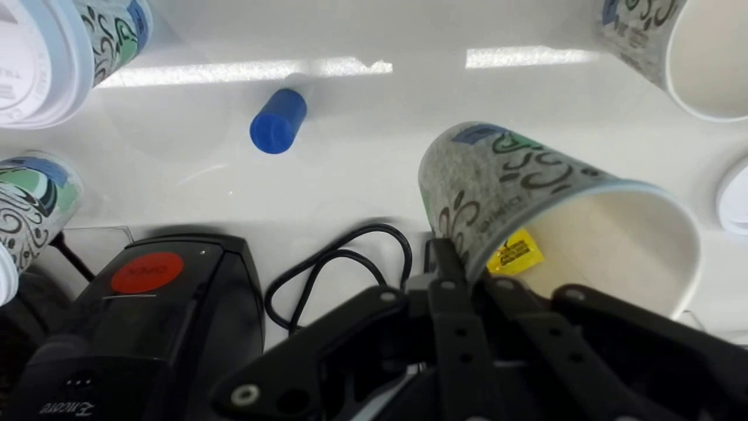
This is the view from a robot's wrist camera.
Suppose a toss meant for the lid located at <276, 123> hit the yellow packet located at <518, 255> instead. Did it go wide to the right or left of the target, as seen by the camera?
Right
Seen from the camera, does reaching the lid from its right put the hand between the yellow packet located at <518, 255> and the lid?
Yes
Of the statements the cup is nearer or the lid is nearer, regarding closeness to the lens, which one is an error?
The lid is nearer
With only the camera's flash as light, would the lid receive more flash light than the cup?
No
